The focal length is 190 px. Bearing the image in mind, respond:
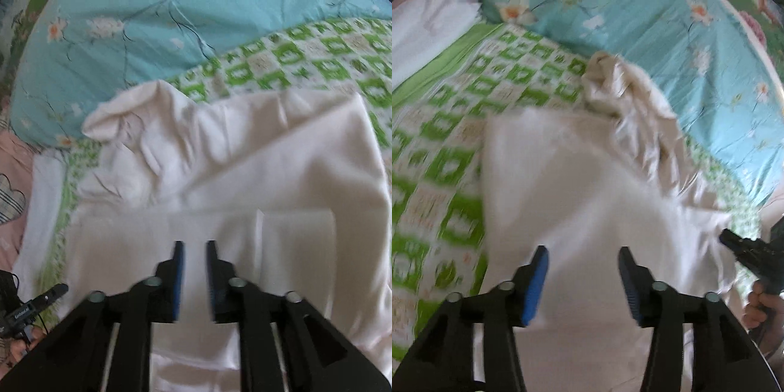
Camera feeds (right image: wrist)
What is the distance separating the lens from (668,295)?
0.224ft

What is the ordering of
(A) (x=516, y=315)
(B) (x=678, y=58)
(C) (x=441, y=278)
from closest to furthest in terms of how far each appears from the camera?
1. (A) (x=516, y=315)
2. (C) (x=441, y=278)
3. (B) (x=678, y=58)

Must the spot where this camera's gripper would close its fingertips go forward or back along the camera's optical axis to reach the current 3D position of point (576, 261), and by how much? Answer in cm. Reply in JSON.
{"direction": "forward", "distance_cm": 2.5}

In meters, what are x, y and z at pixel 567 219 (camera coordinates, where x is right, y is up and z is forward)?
(-0.018, -0.021, 0.162)

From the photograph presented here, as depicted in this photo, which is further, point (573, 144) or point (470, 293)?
point (573, 144)

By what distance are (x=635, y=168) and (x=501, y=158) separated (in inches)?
7.32

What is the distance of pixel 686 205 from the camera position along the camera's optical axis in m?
0.331

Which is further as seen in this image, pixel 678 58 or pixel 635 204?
pixel 678 58

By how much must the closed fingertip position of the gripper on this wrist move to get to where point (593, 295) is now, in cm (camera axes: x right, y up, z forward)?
(0.9, -4.8, 2.0)

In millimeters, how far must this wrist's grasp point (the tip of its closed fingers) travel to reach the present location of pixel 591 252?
39

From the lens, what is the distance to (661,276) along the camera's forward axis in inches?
8.46

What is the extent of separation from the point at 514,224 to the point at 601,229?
8.5 centimetres

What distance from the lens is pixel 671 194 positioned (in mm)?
311

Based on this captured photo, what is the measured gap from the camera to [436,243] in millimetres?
110

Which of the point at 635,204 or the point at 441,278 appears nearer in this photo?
the point at 441,278

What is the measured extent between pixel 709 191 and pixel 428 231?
20.23 inches

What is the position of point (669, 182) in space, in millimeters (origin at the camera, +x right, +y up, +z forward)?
(148, 26, 317)

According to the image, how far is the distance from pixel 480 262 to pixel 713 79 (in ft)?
1.831

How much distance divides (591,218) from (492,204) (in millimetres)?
92

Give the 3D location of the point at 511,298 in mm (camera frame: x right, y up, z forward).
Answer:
(-34, -45, 68)

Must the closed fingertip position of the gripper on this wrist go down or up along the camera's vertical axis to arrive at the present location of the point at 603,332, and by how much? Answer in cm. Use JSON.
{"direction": "down", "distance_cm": 8.6}

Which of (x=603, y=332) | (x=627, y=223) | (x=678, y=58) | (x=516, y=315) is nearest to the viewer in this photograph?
(x=516, y=315)

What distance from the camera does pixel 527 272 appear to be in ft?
0.276

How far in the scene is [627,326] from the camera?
0.154m

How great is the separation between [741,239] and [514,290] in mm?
338

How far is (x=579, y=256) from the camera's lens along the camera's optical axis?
15.8cm

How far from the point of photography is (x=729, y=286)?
27.6 cm
